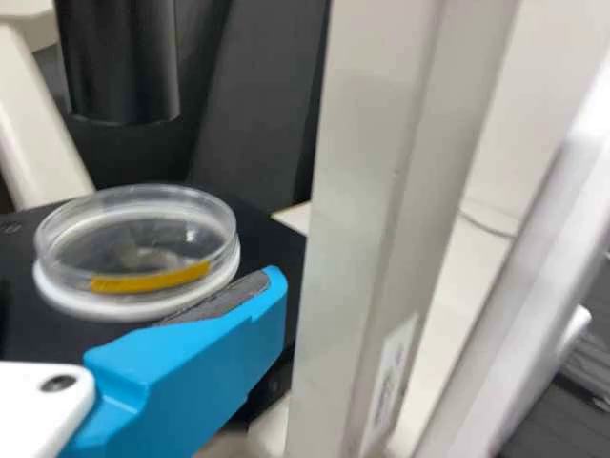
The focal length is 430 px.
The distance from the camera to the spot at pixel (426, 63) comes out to 7 cm.
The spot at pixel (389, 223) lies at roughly 8 cm from the camera.
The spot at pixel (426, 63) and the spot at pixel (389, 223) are 3 cm apart.
